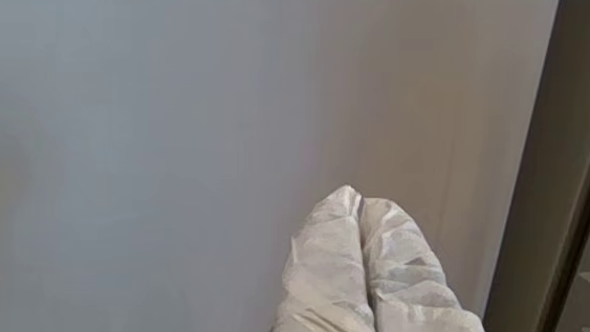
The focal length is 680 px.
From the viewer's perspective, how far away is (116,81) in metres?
0.23

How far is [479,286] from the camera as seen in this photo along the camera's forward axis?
1.536 feet

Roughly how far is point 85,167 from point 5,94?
0.118 feet

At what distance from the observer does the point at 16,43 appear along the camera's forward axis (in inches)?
8.04

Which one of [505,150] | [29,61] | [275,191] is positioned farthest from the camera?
[505,150]

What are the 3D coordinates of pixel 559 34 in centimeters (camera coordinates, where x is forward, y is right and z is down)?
(40.8, 15.2, -7.5)

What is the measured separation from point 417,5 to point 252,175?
101 mm

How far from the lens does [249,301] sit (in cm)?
32.1

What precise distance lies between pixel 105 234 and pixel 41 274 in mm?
26

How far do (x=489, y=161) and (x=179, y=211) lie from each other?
20.7 centimetres

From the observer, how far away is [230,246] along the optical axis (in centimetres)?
28.9

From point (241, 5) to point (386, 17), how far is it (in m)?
0.07

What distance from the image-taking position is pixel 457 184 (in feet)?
1.27

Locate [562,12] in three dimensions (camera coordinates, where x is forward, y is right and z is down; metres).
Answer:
(0.402, 0.151, -0.086)

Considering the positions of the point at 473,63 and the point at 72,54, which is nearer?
the point at 72,54

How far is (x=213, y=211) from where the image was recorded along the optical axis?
27.3 cm

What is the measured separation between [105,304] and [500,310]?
0.35m

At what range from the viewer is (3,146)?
0.21 meters

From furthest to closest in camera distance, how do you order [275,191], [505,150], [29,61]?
[505,150] > [275,191] > [29,61]

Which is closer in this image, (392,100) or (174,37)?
(174,37)

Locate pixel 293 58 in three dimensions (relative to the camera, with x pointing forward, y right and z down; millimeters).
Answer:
(265, -1, -39)

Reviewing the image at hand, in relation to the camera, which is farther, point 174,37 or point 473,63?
point 473,63

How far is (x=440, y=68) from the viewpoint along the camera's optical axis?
1.083 feet
